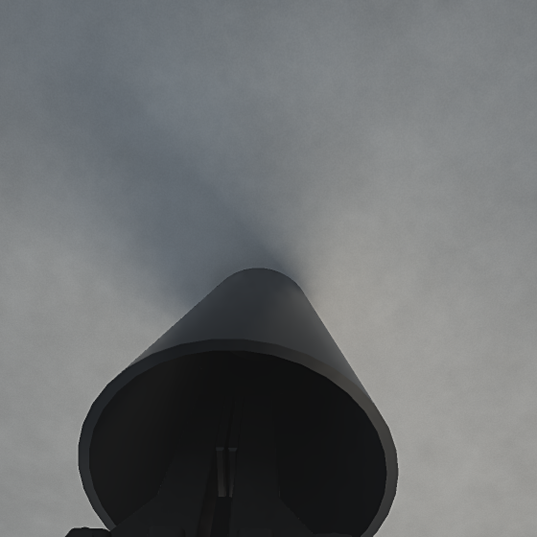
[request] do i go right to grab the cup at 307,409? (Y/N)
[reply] Y
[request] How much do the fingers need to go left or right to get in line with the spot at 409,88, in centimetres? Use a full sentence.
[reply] The lateral shift required before the jaws line up with the spot at 409,88 is 7.7 centimetres right.
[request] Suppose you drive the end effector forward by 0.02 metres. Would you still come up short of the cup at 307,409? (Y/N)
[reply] Y
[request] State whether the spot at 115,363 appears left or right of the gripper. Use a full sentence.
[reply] To line up with the spot at 115,363, the gripper must shift left.
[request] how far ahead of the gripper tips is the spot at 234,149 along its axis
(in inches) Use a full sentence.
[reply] Counting only the direction the gripper points, the spot at 234,149 is ahead of the jaw tips by 3.5 inches.
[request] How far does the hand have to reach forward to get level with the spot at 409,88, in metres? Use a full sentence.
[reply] Along the tool axis, the spot at 409,88 sits beyond the tool tip by 0.087 metres.
